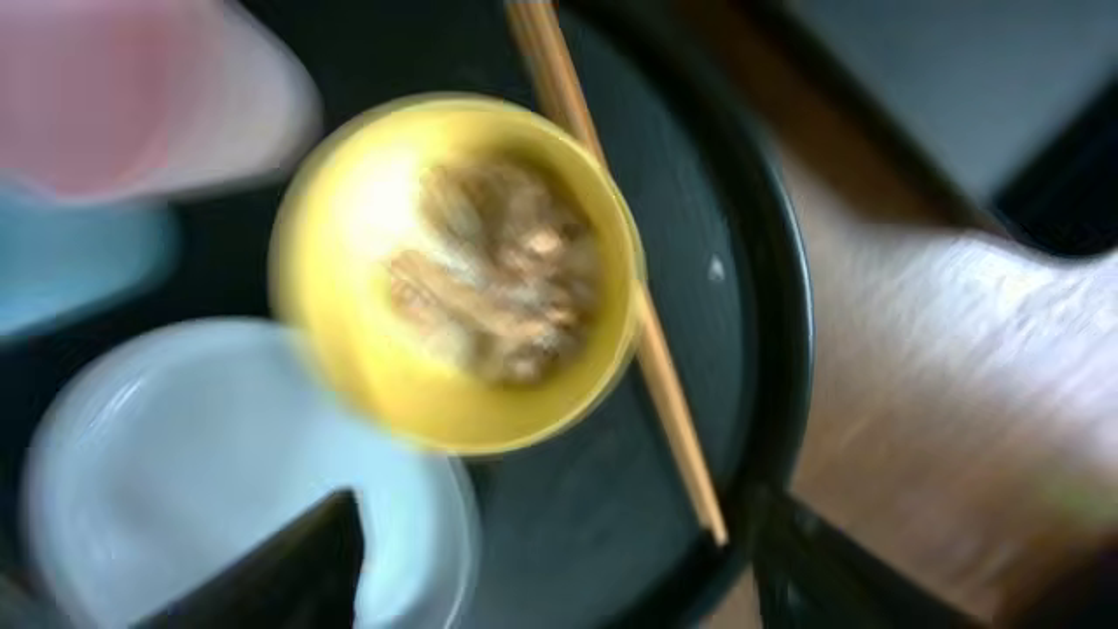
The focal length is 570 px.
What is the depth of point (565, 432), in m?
0.252
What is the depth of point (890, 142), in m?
0.219
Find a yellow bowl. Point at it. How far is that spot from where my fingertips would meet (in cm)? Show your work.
Where the fingertips would meet: at (554, 515), depth ≈ 9.5 cm
Yellow bowl: at (351, 262), depth ≈ 21.6 cm
Forward = object depth - fingertip depth = 21.6 - 9.5 = 12.1 cm
Right of the fingertips ≈ -7.9 cm
Down from the fingertips ≈ -5.4 cm
Total distance = √(forward² + right² + down²) = √(12.1² + (-7.9)² + (-5.4)²) = 15.4 cm
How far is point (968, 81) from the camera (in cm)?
22.0
